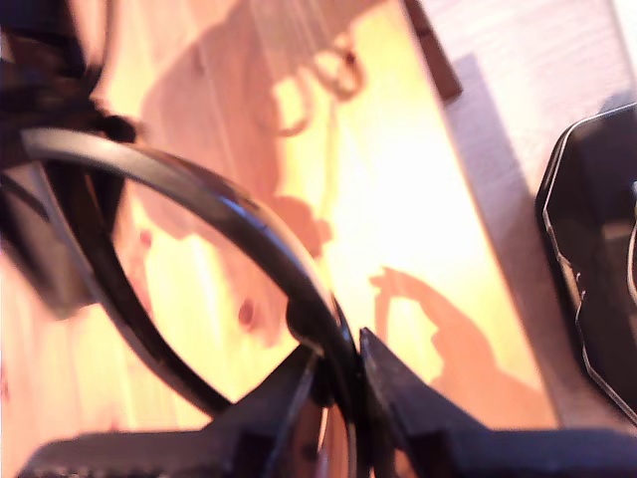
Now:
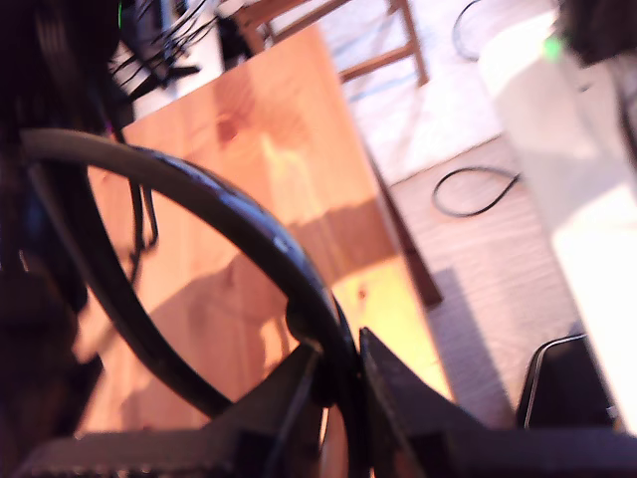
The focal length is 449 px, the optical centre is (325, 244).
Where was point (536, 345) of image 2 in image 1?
[563, 127]
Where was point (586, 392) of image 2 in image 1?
[612, 170]
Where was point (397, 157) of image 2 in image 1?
out of view
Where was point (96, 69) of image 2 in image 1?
moved
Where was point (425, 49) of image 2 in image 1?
out of view
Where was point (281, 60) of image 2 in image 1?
out of view
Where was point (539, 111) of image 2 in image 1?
out of view
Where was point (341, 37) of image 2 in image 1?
out of view
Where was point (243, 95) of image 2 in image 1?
out of view
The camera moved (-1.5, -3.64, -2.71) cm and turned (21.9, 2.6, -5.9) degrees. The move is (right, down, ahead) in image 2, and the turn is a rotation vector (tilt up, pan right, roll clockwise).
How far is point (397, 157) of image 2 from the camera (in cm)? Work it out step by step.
In image 1: out of view, so can't triangulate
Estimated depth ≈ 115.0 cm
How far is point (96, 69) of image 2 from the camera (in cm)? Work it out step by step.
In image 1: it moved, so can't triangulate
Estimated depth ≈ 18.3 cm
